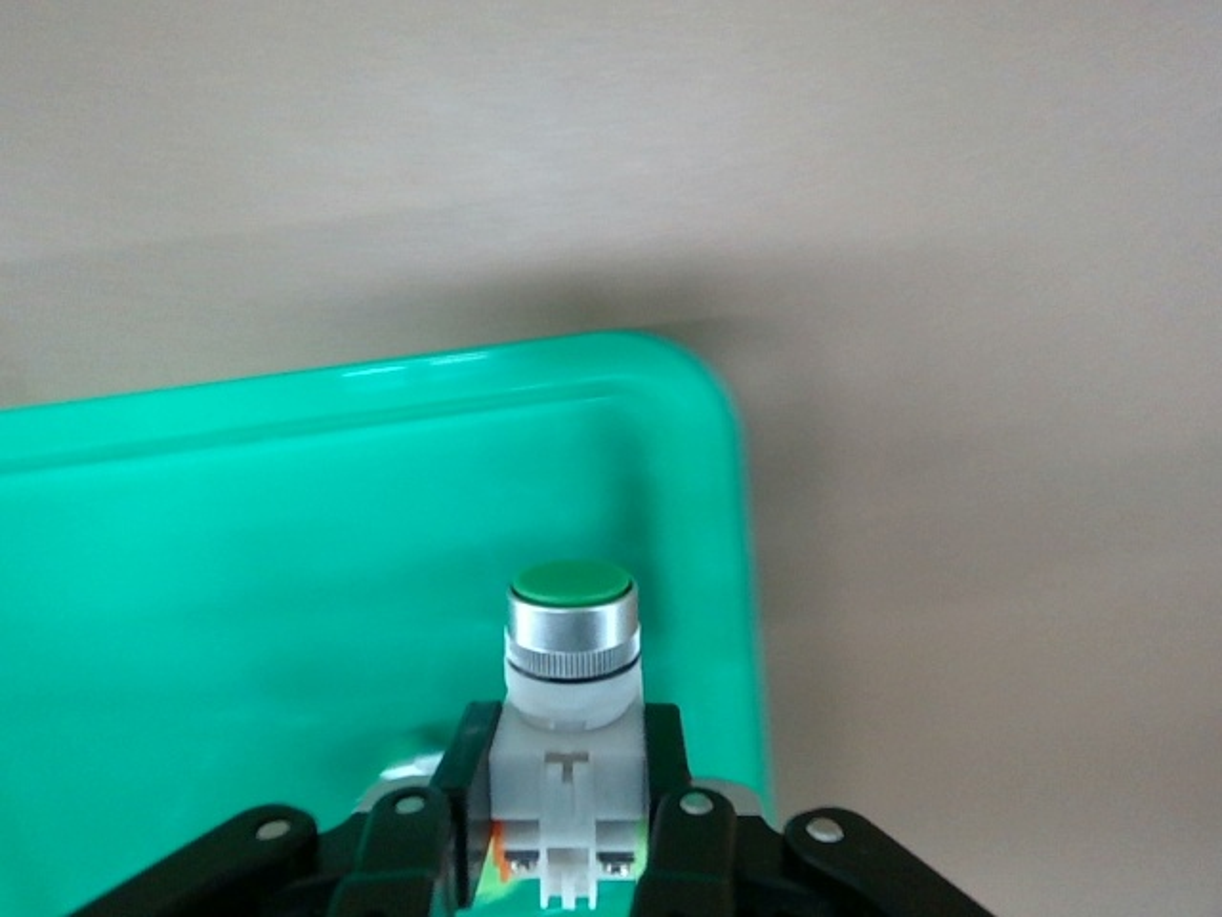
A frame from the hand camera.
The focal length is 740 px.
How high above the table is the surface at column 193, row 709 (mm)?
0

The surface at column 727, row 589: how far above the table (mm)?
31

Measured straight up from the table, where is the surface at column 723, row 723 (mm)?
31

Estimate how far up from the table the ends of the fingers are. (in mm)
103

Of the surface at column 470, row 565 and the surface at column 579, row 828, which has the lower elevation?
surface at column 470, row 565

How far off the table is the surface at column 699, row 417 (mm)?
30

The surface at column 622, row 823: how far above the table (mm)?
138

